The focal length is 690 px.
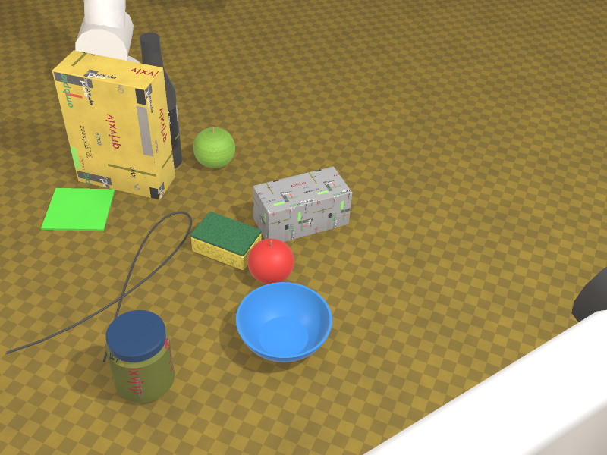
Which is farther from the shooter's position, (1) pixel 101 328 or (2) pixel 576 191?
(2) pixel 576 191

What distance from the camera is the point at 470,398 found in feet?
1.185

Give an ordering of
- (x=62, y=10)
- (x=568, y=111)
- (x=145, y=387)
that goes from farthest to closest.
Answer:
1. (x=62, y=10)
2. (x=568, y=111)
3. (x=145, y=387)

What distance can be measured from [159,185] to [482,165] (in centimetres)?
55.5

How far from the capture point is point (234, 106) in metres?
1.315

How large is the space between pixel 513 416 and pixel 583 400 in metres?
0.042

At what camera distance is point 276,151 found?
4.005 ft

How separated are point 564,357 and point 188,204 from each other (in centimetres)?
81.6

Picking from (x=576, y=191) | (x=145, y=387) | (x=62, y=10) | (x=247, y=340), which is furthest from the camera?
(x=62, y=10)

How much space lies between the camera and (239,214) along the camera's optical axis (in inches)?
43.24

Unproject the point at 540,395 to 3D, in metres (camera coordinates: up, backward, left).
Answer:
(-0.086, -0.356, -0.121)

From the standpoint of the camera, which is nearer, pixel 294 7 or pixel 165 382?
pixel 165 382

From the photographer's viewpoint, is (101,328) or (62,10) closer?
(101,328)

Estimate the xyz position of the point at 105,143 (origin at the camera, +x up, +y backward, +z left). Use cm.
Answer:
(12.9, -106.5, 30.4)

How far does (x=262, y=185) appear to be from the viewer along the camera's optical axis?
3.439 feet

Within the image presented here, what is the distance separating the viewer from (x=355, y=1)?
165.3 cm

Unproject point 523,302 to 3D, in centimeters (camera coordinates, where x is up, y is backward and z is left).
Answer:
(-10.8, -99.0, -31.3)

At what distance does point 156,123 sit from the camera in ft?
3.400

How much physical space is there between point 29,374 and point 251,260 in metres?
0.319

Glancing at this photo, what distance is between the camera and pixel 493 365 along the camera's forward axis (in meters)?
0.910

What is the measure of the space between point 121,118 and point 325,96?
46.4cm

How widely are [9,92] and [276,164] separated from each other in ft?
1.788

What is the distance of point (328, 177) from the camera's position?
106.9 cm
